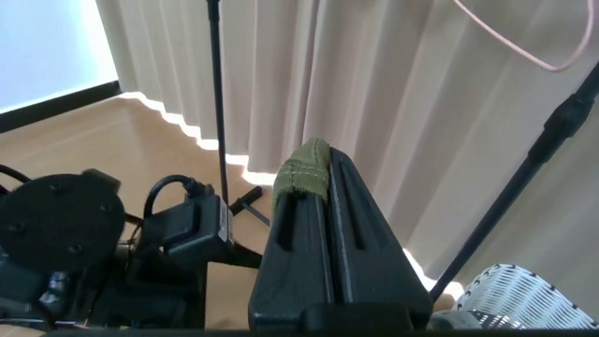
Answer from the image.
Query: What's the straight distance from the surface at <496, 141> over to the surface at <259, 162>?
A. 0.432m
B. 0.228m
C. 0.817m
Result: C
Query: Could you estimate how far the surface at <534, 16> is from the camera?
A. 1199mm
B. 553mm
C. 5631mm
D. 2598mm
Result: B
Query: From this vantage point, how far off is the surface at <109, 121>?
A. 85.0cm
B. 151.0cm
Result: B
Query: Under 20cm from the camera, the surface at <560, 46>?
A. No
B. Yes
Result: A
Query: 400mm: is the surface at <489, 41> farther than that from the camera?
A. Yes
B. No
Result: A
